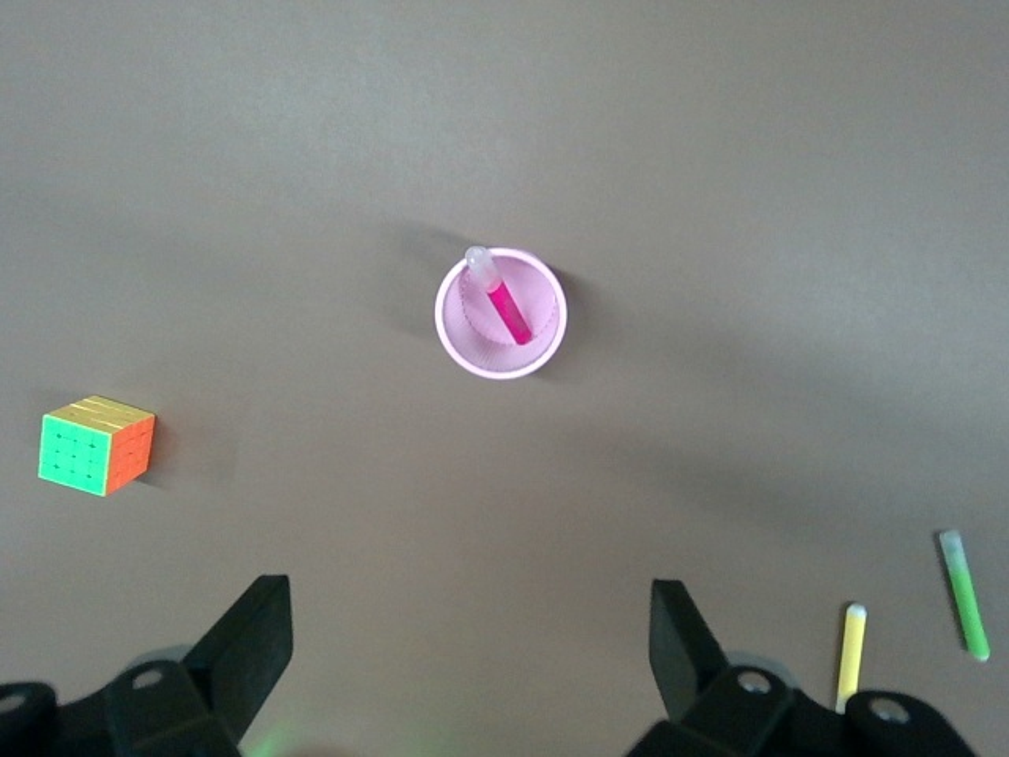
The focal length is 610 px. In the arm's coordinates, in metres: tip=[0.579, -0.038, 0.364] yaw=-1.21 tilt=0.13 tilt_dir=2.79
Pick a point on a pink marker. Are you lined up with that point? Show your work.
Pink marker: pixel (484, 272)
Going straight down, the gripper lands at: (532, 378)
Error right in the image ≈ -0.025 m
Error up in the image ≈ 0.091 m
Image right, in the arm's axes = (cos(yaw), sin(yaw)) = (cos(-1.21), sin(-1.21)) = (0.353, -0.936)
Image up, in the arm's axes = (-sin(yaw), cos(yaw)) = (0.936, 0.353)
Move = error right × image right + error up × image up = -0.025 × (0.353, -0.936) + 0.091 × (0.936, 0.353) = (0.076, 0.056) m
Target = tip + move = (0.579, -0.038) + (0.076, 0.056) = (0.655, 0.018) m
Distance to move = √(0.076² + 0.056²) = 0.094 m
Lined up (within 0.02 m)? 0.094 ≥ 0.02, so no
